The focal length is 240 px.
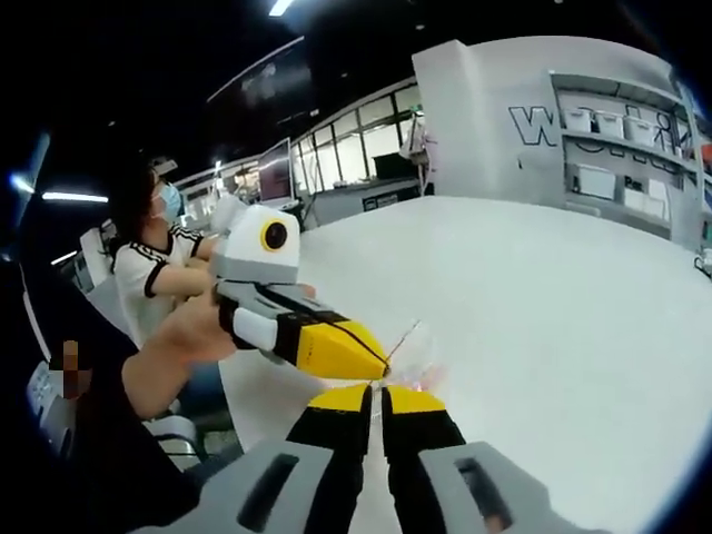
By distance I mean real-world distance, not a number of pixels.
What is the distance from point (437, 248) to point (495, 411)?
41.1cm

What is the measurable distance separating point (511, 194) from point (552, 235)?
202.1 centimetres

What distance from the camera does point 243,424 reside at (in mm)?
180

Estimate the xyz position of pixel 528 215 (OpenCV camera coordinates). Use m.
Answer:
(0.607, -0.238, 0.724)

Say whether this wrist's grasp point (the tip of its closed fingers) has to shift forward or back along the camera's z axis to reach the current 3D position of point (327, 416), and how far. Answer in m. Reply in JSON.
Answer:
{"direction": "back", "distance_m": 0.051}

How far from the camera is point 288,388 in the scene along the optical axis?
22.6 cm

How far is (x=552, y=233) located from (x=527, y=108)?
2097 mm

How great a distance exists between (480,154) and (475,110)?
20.38 inches

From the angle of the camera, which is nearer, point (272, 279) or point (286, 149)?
point (272, 279)

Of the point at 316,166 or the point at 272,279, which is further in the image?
the point at 316,166

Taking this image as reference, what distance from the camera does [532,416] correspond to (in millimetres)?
140

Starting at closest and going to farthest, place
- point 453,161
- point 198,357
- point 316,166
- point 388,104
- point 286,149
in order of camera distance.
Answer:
point 198,357 → point 286,149 → point 453,161 → point 388,104 → point 316,166

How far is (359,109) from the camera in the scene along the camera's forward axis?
368.0 centimetres

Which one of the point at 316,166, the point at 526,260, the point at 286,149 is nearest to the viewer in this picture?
the point at 526,260

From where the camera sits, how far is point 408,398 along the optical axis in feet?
0.300

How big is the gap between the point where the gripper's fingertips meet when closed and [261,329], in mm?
80

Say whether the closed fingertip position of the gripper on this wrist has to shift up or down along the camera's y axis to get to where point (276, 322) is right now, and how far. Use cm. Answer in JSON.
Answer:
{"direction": "up", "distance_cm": 2.9}

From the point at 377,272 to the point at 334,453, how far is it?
41.2 centimetres

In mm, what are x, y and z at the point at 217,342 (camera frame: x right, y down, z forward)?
(-128, 54, 162)

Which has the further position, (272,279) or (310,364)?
(272,279)

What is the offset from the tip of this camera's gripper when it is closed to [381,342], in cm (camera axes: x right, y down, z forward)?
(0.2, 2.3, 14.9)

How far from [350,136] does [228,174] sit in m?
3.072

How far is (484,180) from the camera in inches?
88.08

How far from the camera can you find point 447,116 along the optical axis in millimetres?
2142

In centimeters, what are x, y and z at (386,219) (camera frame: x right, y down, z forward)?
(6.5, -22.4, 88.9)

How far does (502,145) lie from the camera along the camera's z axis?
189.6 centimetres

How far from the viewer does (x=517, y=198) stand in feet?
6.709
